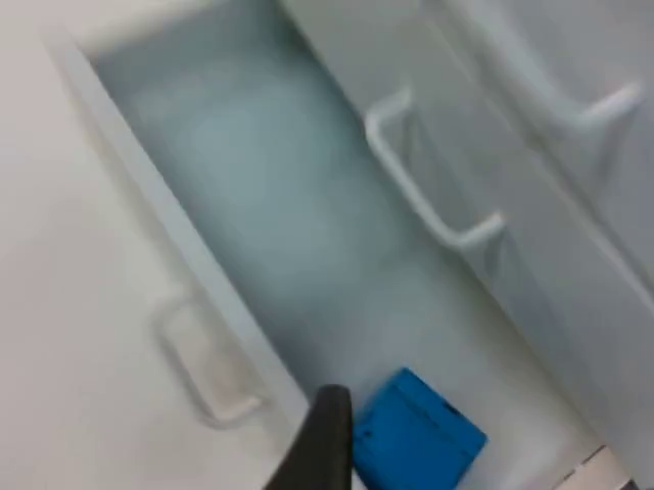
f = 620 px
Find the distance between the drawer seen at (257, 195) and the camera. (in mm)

About 376mm

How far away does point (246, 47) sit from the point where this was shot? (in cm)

About 38.2cm

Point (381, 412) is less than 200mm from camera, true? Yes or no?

No

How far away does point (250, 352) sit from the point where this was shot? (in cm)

About 27.9cm

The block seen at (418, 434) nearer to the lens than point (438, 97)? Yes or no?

No

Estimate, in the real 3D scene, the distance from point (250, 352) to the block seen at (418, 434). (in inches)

About 3.5in

